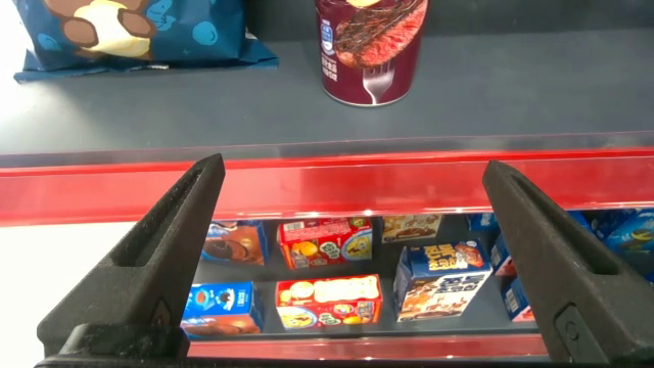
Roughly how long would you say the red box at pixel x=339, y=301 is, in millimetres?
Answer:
143
